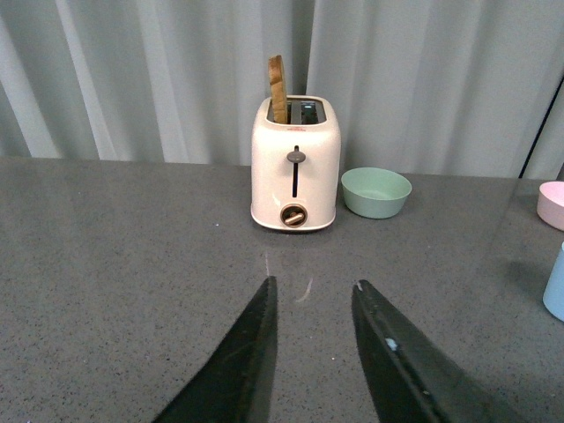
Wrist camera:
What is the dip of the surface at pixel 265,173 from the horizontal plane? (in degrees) 89
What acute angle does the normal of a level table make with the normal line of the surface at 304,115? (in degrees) 2
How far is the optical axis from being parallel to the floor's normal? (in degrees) 59
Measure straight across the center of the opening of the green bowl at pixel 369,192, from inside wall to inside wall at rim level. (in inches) 4.9
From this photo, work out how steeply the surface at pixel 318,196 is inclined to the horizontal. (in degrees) 88
